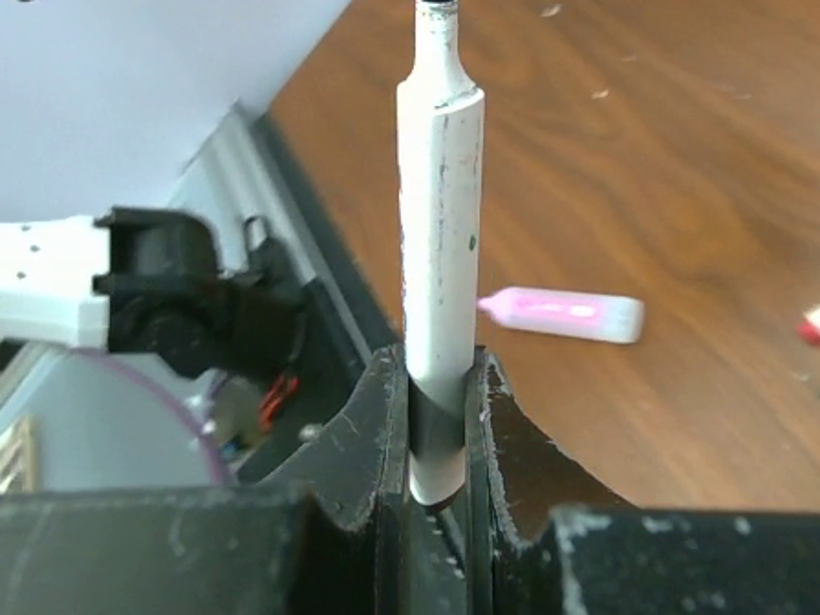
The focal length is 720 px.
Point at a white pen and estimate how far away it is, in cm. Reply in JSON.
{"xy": [438, 101], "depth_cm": 10.0}
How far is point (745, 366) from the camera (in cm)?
32.2
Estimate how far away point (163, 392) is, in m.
0.608
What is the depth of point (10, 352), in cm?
85.8
